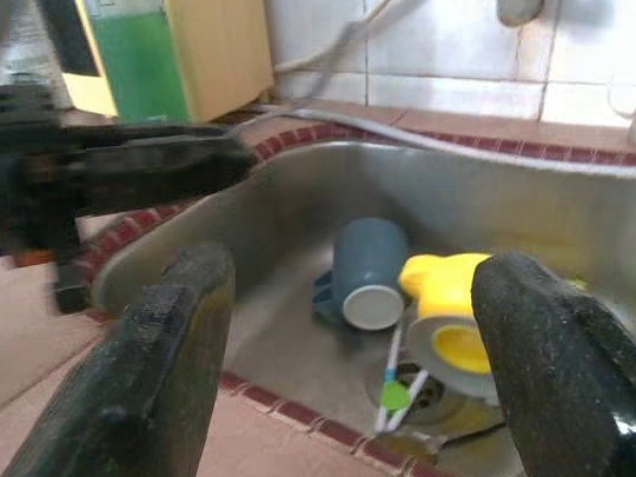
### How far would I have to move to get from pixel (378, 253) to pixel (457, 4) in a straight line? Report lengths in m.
About 0.254 m.

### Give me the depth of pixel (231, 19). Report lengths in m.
About 0.491 m.

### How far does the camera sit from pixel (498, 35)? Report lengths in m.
About 0.456 m.

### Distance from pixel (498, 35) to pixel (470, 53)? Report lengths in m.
About 0.031 m.

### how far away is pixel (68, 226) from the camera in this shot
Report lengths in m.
About 0.169 m.

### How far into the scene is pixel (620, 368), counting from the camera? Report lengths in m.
About 0.062 m.

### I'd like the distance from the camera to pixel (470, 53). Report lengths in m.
About 0.477 m.

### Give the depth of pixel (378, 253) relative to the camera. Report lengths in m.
About 0.450 m.

